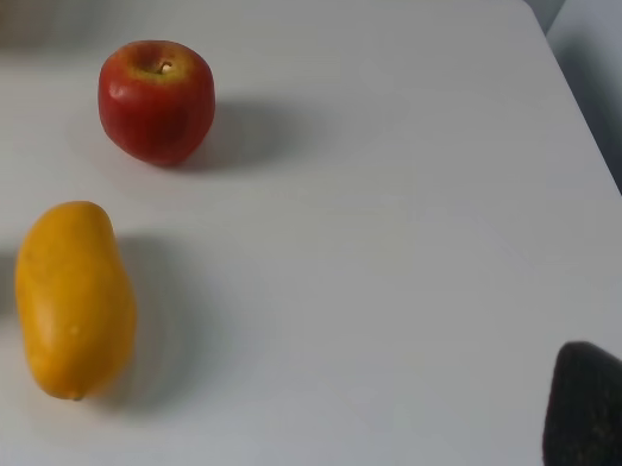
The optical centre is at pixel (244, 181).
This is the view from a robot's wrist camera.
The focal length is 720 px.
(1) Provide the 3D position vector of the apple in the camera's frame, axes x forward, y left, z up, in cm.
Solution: (44.9, 5.4, 5.1)
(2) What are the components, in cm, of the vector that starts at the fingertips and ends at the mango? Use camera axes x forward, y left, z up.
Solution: (23.5, 8.5, -2.7)
